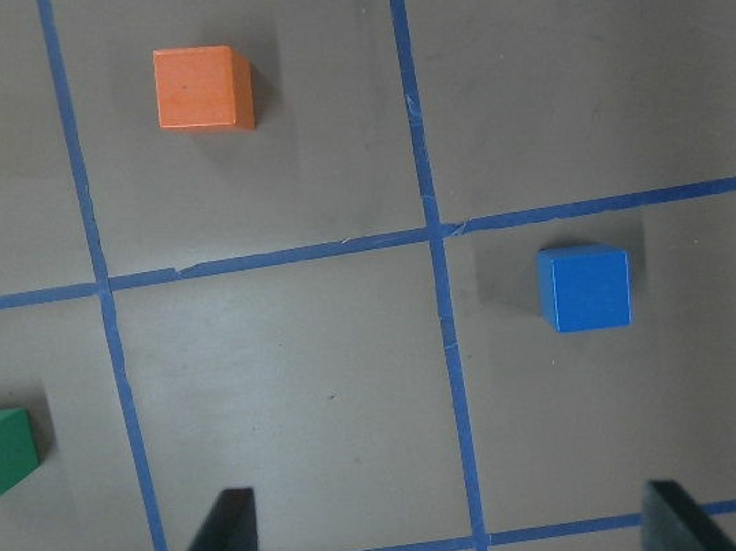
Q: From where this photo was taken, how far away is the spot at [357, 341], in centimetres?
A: 46.7 cm
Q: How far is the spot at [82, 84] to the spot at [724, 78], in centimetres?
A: 44.4 cm
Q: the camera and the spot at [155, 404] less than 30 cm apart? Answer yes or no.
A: no
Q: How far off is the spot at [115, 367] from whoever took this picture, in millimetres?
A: 484 mm
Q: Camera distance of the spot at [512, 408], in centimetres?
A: 46.6 cm
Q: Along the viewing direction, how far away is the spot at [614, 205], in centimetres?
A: 43.9 cm
